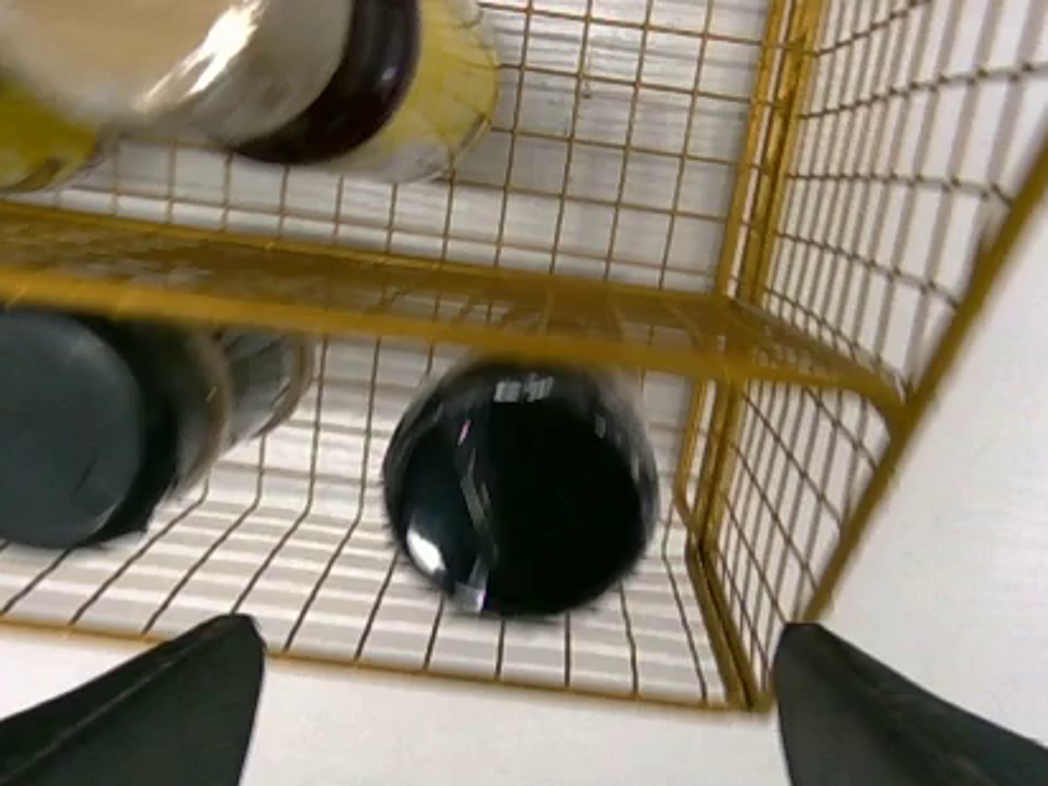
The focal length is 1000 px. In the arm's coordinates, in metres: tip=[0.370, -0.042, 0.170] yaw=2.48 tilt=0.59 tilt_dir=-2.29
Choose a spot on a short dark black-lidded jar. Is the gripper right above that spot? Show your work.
Short dark black-lidded jar: at (522, 497)
Going straight down, the gripper lands at: (517, 637)
Offset right in the image ≈ 0.001 m
Offset up in the image ≈ 0.022 m
Image right, in the arm's axes = (cos(yaw), sin(yaw)) = (cos(2.48), sin(2.48)) = (-0.789, 0.614)
Image up, in the arm's axes = (-sin(yaw), cos(yaw)) = (-0.614, -0.789)
Move = offset right × image right + offset up × image up = 0.001 × (-0.789, 0.614) + 0.022 × (-0.614, -0.789) = (-0.014, -0.017) m
Target = tip + move = (0.370, -0.042) + (-0.014, -0.017) = (0.356, -0.059) m
Distance to move = √((-0.014)² + (-0.017)²) = 0.022 m
Lined up (within 0.02 m)? 0.022 ≥ 0.02, so no
